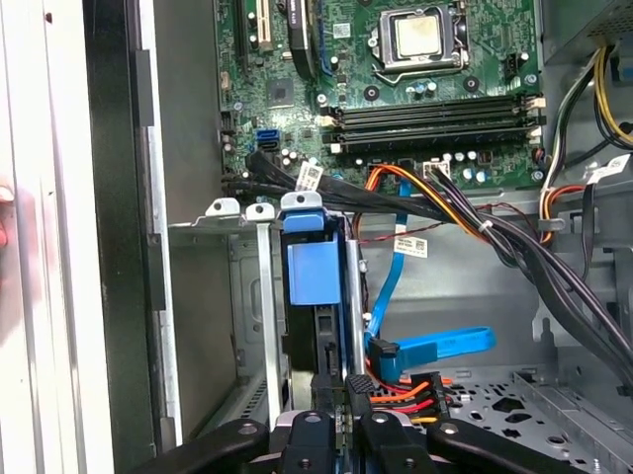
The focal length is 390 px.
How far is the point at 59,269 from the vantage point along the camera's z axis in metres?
0.349

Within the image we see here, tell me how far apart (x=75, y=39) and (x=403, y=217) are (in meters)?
0.330

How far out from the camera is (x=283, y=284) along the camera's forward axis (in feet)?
0.561

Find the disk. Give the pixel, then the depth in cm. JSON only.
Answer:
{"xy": [315, 272], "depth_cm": 16.7}

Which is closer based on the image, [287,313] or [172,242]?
[287,313]

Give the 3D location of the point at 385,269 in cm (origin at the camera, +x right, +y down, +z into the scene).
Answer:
(5.7, 2.2, 32.0)

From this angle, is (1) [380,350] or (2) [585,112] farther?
(2) [585,112]

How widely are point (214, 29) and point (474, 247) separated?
0.275m

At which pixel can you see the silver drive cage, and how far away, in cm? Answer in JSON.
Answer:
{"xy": [231, 212], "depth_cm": 16.8}

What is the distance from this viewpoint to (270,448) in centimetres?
10.0

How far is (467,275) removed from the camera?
315 millimetres

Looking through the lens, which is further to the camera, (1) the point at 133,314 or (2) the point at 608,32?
(2) the point at 608,32

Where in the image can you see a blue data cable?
(435,346)

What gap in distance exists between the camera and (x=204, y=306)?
258 mm

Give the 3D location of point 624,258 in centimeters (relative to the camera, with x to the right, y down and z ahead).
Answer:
(21.5, 1.1, 26.9)

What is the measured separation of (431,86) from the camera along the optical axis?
29.6 cm

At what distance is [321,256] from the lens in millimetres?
167

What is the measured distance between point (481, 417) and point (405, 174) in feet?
0.543

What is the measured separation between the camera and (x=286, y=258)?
6.64 inches

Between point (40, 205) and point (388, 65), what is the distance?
0.325 meters
